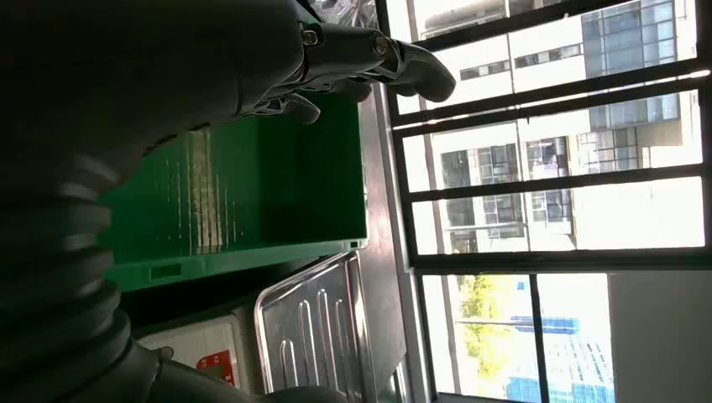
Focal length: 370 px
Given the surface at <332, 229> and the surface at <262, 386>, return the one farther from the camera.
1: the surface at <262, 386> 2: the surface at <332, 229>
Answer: 2
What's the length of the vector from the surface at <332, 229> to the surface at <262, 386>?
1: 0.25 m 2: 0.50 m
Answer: 1
